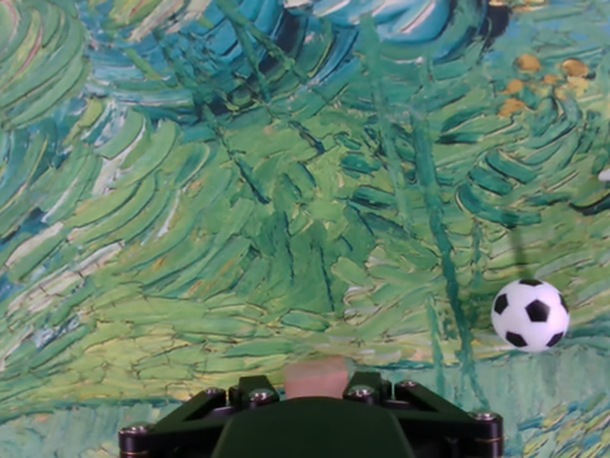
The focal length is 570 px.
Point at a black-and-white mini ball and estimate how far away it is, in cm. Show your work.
Pixel: (529, 313)
Edges: (531, 280), (531, 351)
Size in pixels = 351 − 280 = 71 px
Physical size ≈ 3.3 cm
Distance from the camera = focal length × physical size ÷ size in pixels = 570 × 3.3 ÷ 71 = 26.5 cm
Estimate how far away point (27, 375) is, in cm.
28.7
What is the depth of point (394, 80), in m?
0.29
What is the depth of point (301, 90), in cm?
29.1
